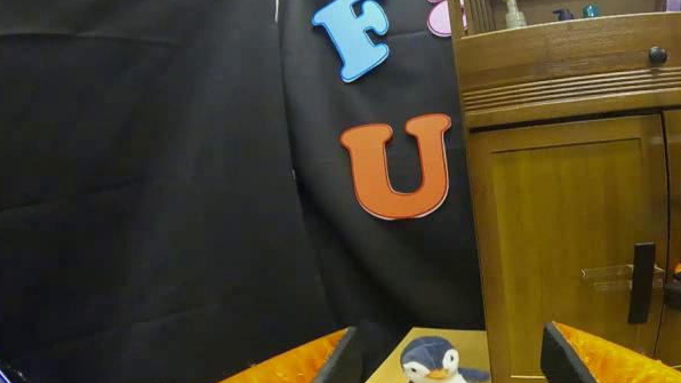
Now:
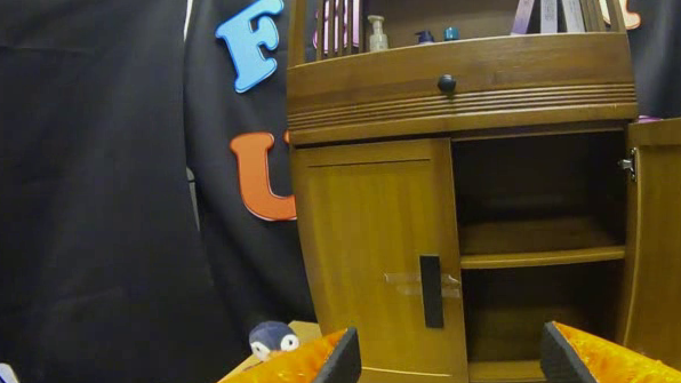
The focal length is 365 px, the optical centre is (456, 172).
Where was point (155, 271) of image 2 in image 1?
[258, 281]
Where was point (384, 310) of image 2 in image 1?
[574, 309]
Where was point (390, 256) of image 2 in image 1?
[590, 248]
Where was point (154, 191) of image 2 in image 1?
[255, 192]
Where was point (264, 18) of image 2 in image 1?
[368, 2]
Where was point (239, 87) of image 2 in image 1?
[346, 76]
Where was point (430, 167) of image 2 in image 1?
[640, 147]
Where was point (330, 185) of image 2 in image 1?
[520, 172]
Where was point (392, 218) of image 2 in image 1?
[597, 207]
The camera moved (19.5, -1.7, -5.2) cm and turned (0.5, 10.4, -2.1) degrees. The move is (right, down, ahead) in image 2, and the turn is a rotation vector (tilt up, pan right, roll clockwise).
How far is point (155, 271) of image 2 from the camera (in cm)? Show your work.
Match in image 1: (258, 281)
Lens distortion: too large to triangulate
Estimated depth ≈ 72.0 cm
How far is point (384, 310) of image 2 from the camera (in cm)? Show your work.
Match in image 1: (574, 309)
Lens distortion: too large to triangulate
Estimated depth ≈ 56.0 cm
